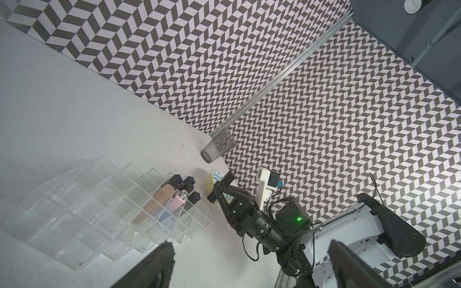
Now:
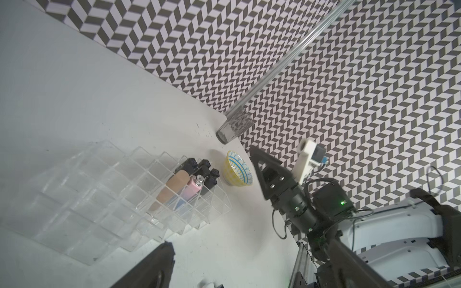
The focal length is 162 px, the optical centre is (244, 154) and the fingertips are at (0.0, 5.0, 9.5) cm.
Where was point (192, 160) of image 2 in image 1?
[178, 176]
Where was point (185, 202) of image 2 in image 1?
[169, 214]
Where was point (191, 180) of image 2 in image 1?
[176, 194]
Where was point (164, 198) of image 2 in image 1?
[149, 210]
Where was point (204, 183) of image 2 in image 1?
[188, 197]
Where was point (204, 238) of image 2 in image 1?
[186, 251]
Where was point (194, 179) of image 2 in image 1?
[178, 193]
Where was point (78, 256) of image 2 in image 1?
[65, 260]
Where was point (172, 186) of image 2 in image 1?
[158, 198]
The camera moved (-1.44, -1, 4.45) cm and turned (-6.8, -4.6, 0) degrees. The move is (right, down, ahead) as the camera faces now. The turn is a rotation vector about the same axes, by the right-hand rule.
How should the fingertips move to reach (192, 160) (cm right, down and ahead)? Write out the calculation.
Match in image 1: (178, 176)
Lens distortion: small
With the camera's turn undone = (178, 176) rotated by (6.8, 4.6, 0) degrees = (193, 156)
Shift in y = 156 - 160 = -4 px, too small to triangulate
Estimated depth ≈ 29.2 cm
Right of the camera = (x - centre x) · depth / focal length = (192 - 244) · 29.2 / 162 = -9.4 cm
Down from the camera = (y - centre y) · depth / focal length = (160 - 154) · 29.2 / 162 = 1.1 cm
Offset = (right, down, depth) - fingertips = (-9.4, 1.1, 29.2) - (0.0, 5.0, 9.5) = (-9.4, -3.9, 19.7) cm
Between the fingers? no
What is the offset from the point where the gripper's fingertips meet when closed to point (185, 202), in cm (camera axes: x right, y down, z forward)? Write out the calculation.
Match in image 1: (169, 214)
Lens distortion: small, but non-square pixels can throw off triangulation
Estimated depth ≈ 27.3 cm
Right of the camera ≈ -10.1 cm
Down from the camera ≈ 7.6 cm
Offset = (right, down, depth) - fingertips = (-10.1, 7.6, 27.3) - (0.0, 5.0, 9.5) = (-10.1, 2.6, 17.8) cm
Between the fingers? no
